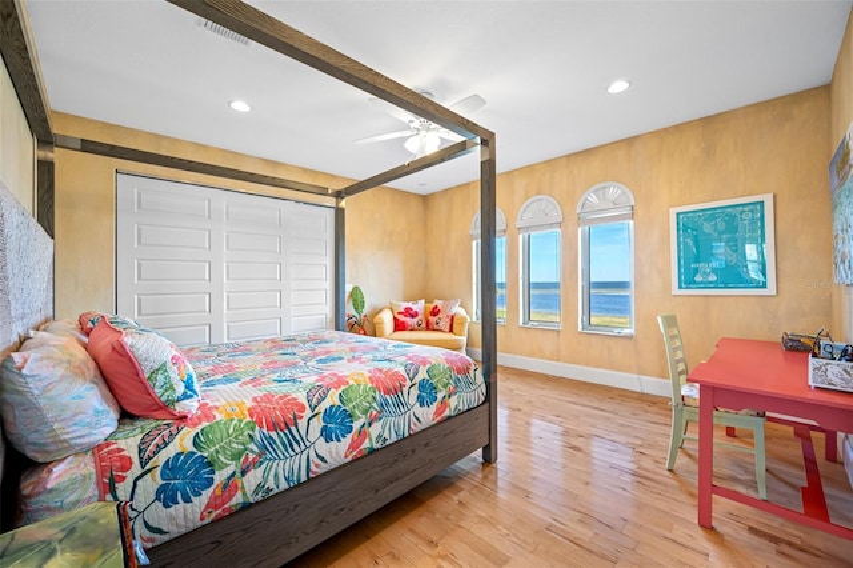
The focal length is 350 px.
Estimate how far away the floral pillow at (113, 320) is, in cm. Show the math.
Opposite edges: (80, 329), (137, 322)
True span ≈ 27.3 cm
Span in pixels = √((137 - 80)² + (329 - 322)²) = 57 px
Distance = focal length · true span / span in pixels = 350 · 27.3 / 57 = 167.6 cm
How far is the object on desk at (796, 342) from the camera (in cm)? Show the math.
Opposite edges: (781, 340), (814, 344)
True span ≈ 22.5 cm
Span in pixels = √((814 - 781)² + (344 - 340)²) = 33 px
Distance = focal length · true span / span in pixels = 350 · 22.5 / 33 = 238.6 cm
